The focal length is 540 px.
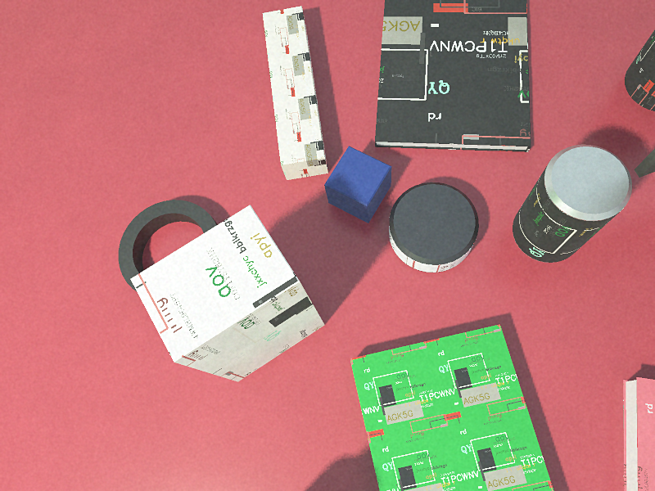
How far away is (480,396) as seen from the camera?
1.537ft

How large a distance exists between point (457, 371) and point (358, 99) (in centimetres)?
31.5

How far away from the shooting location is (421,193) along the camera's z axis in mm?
528

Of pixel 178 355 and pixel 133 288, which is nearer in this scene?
pixel 178 355

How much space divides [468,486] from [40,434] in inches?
15.82

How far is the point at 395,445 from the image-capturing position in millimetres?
463

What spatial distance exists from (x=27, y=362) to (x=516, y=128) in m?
0.556

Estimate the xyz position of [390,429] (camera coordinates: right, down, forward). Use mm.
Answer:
(55, 158, 467)

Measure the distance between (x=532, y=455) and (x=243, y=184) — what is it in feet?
1.251

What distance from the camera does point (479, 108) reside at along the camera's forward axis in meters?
0.576

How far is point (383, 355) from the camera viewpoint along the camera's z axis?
0.487m

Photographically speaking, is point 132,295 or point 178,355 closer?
point 178,355

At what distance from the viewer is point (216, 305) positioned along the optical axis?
371mm

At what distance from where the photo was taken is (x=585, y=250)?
0.530 meters

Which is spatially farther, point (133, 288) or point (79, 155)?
point (79, 155)

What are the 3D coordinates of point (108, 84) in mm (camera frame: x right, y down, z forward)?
(-262, -192, 649)

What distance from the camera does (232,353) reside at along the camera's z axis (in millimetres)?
426
